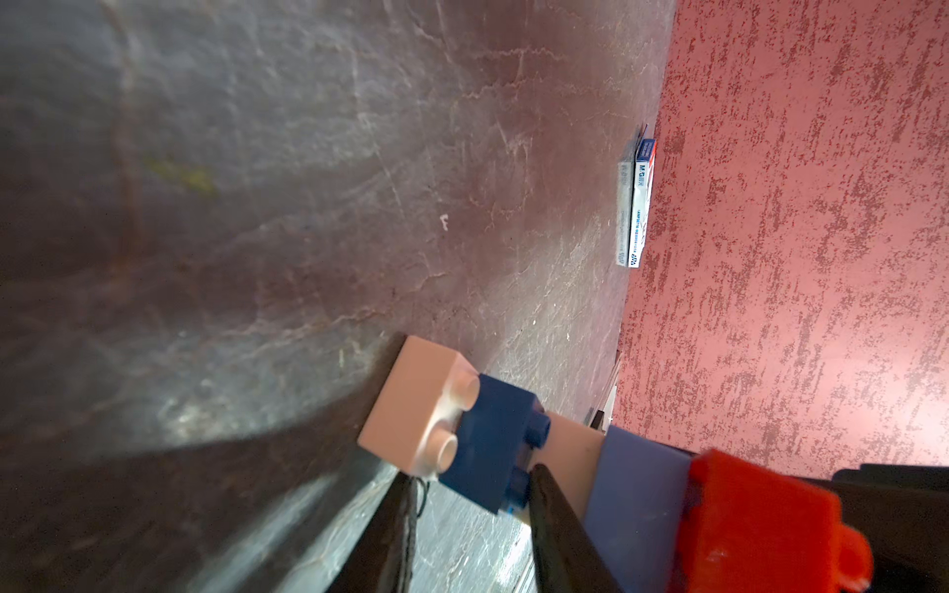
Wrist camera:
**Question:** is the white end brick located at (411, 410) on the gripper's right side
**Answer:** no

